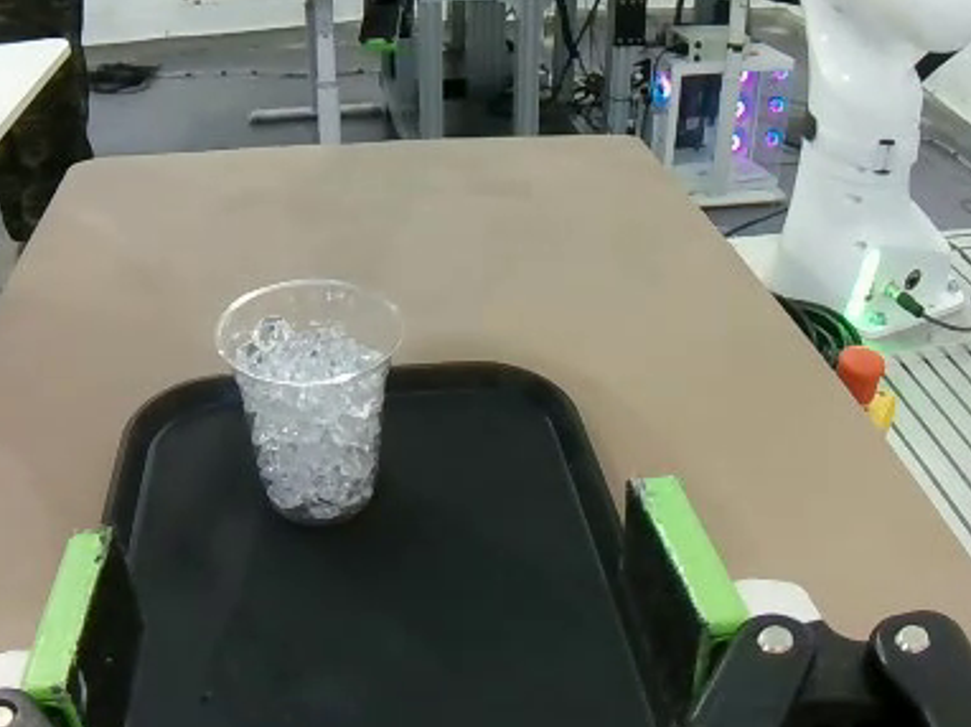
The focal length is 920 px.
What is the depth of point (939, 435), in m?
0.696
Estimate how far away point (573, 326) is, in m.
0.636
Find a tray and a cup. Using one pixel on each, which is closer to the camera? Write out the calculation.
Tray: pixel (420, 659), depth ≈ 39.3 cm
Cup: pixel (306, 346), depth ≈ 45.3 cm
Depths: 39.3 < 45.3
Closer: tray
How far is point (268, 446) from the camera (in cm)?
44.5
